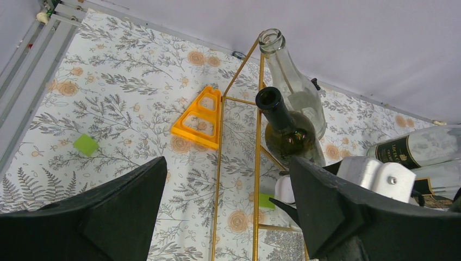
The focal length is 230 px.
1. Forward distance along the approach axis, fingertips to the green cube at (86, 144)? A rough figure will do.
0.14 m from the fingertips.
2. In which lateral direction, left or right, does the green cube at (86, 144) sit relative to the gripper?
Pretty sure it's left.
